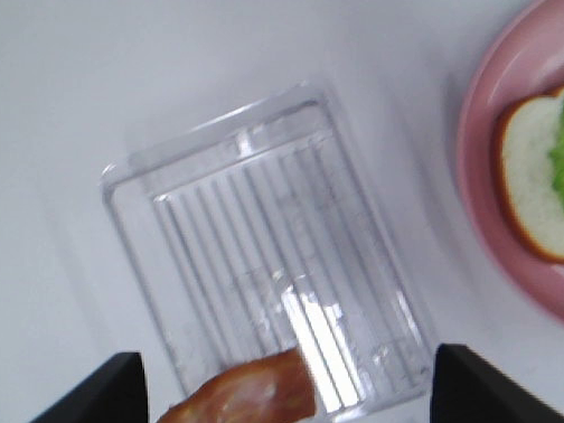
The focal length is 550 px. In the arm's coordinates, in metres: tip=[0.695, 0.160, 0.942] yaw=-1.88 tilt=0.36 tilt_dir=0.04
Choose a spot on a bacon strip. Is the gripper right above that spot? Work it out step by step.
Bacon strip: pixel (266, 394)
Going straight down, the gripper lands at: (323, 285)
Error right in the picture ~ -0.033 m
Error up in the picture ~ -0.066 m
Picture right, in the arm's axes = (cos(yaw), sin(yaw)) = (cos(-1.88), sin(-1.88)) = (-0.304, -0.953)
Picture up, in the arm's axes = (-sin(yaw), cos(yaw)) = (0.953, -0.304)
Move = error right * picture right + error up * picture up = -0.033 * (-0.304, -0.953) + (-0.066) * (0.953, -0.304) = (-0.053, 0.052) m
Target = tip + move = (0.695, 0.160) + (-0.053, 0.052) = (0.642, 0.212) m
Distance to move = sqrt((-0.053)**2 + 0.052**2) = 0.074 m
Lined up (within 0.02 m)? 0.074 >= 0.02, so no
